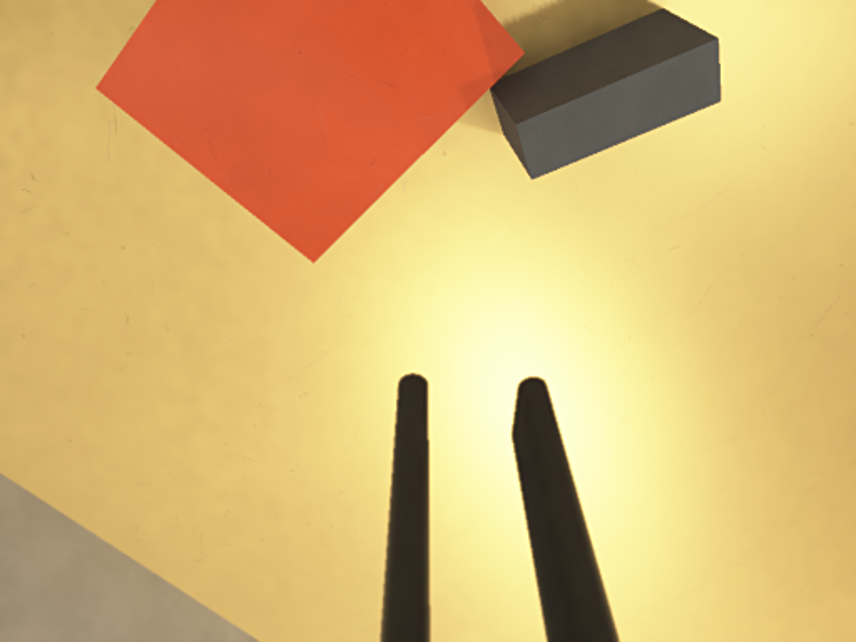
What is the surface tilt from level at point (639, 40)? 90°
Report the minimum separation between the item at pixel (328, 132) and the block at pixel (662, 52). 0.6 centimeters
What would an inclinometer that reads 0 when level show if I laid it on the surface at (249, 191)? 11°
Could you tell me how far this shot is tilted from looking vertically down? 41°
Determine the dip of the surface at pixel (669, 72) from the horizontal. 0°
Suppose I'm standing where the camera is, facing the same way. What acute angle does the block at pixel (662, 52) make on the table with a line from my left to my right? 21°
